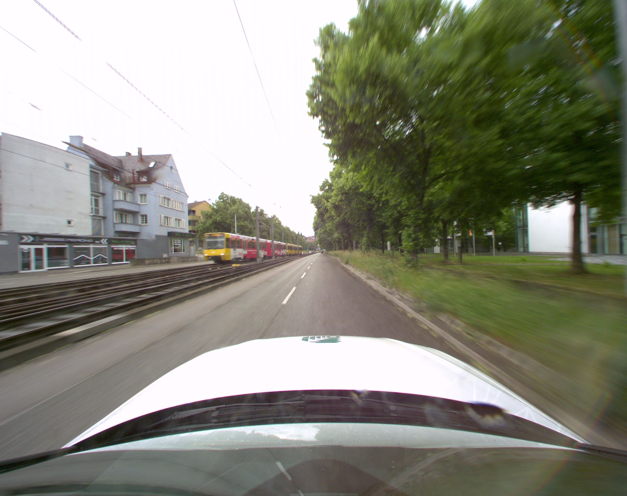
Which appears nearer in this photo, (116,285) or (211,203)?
(116,285)

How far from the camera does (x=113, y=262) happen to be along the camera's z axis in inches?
1096

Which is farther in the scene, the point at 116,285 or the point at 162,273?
the point at 162,273

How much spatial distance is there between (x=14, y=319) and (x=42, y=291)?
634 cm

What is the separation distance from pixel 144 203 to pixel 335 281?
121ft

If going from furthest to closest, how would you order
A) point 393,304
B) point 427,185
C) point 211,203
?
point 211,203 > point 427,185 > point 393,304

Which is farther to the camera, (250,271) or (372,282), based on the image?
(250,271)

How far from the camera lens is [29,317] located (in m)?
5.29

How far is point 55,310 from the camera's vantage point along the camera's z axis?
19.1ft

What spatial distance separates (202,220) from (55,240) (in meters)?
46.3

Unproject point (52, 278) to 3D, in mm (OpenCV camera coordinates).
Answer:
(-17880, 2090, 15830)

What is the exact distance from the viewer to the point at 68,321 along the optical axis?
15.6 ft

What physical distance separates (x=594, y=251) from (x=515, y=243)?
676 inches

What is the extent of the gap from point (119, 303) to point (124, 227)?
107ft

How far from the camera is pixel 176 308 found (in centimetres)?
615

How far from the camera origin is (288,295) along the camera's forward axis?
779 cm

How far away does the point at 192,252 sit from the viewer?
3798 centimetres

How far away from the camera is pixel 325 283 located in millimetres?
10410

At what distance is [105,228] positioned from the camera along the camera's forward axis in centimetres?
3143

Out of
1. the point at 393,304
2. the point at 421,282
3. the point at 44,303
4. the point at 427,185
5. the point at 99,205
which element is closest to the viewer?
the point at 421,282

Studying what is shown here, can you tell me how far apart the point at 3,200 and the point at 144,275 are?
20518 millimetres

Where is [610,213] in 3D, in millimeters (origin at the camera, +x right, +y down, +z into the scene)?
(14317, -1581, 11474)

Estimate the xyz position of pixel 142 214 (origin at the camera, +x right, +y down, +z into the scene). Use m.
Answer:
(-26.02, -4.70, 34.78)
